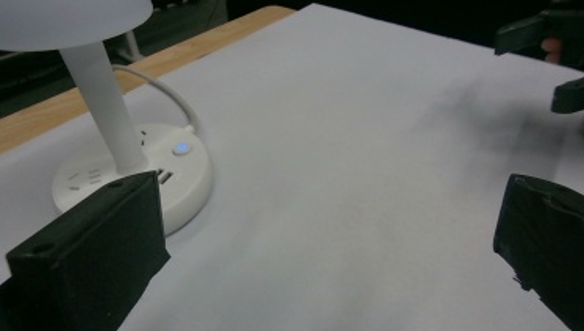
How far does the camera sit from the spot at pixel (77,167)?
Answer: About 26 cm.
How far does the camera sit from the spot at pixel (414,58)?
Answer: About 47 cm.
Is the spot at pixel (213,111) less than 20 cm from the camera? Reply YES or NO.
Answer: NO.
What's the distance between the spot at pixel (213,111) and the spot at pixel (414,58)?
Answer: About 29 cm.
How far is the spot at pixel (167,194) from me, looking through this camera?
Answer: About 25 cm.
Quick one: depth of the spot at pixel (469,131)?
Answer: About 35 cm.
